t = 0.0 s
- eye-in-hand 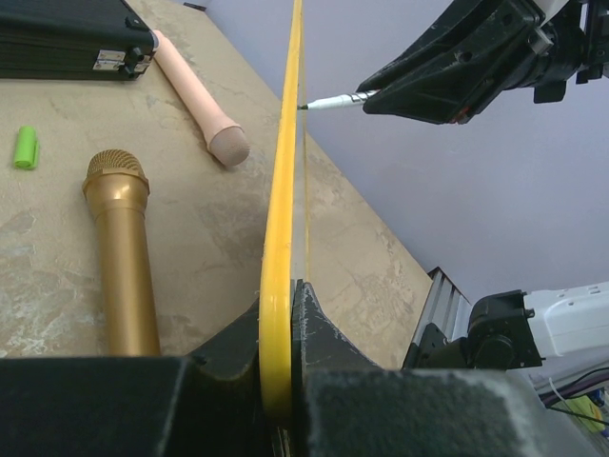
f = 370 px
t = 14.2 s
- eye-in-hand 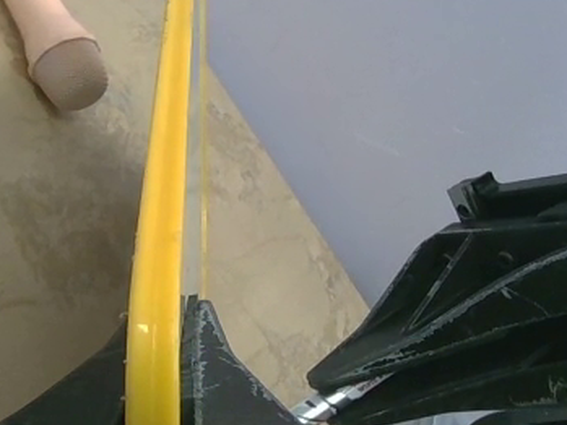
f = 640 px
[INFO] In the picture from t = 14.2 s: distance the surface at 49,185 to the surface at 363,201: 41.5 cm
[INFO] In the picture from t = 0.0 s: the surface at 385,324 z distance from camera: 50.1 cm
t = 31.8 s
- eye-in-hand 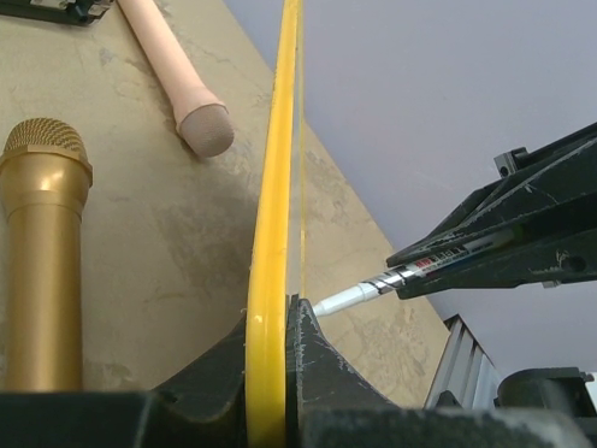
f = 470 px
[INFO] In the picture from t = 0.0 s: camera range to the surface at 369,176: 74.4 cm
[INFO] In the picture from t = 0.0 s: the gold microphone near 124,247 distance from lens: 26.9 cm
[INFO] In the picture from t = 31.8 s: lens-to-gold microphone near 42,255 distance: 23.6 cm
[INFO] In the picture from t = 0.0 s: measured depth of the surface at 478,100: 30.2 cm
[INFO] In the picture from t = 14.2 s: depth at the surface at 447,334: 20.9 cm
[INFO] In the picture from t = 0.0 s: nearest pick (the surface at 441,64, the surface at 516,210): the surface at 441,64
